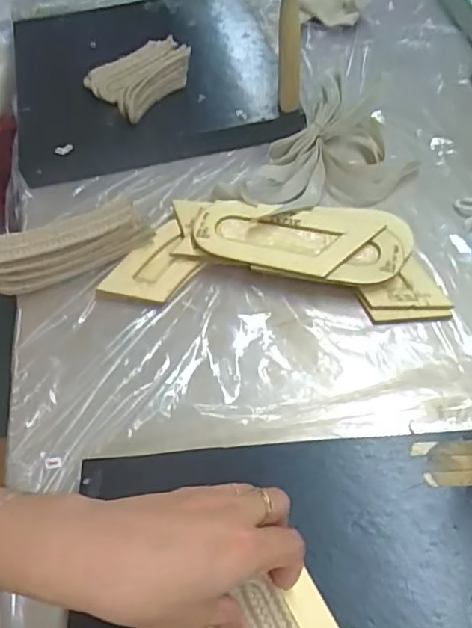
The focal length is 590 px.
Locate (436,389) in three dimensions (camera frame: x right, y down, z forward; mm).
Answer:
(149, 56, 436)

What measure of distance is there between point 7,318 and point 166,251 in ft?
3.243

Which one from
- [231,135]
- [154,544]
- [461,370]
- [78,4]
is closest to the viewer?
[154,544]

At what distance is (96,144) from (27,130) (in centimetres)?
7.8

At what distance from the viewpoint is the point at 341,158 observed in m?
0.610

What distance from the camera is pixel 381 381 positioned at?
44.7 cm

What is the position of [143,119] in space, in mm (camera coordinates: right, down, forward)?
(-97, -205, 624)

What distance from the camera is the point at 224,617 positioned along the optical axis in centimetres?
30.2

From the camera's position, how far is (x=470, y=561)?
13.72 inches

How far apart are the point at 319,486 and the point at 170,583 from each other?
147mm

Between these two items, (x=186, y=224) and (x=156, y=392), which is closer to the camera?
(x=156, y=392)

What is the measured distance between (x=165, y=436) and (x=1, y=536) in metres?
0.166

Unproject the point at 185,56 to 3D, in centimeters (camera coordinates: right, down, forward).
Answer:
(-5.5, -27.7, 64.1)

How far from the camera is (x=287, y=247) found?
0.508m

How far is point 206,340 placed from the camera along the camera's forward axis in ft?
1.528

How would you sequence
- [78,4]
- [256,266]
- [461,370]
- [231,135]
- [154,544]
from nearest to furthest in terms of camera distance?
1. [154,544]
2. [461,370]
3. [256,266]
4. [231,135]
5. [78,4]

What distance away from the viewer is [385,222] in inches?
20.27

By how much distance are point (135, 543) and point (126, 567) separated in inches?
0.44

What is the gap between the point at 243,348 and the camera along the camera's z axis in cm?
47.4

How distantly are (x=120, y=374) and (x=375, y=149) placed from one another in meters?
0.358

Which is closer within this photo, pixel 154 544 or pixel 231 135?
pixel 154 544

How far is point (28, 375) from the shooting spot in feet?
1.529

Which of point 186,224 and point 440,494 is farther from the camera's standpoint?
point 186,224
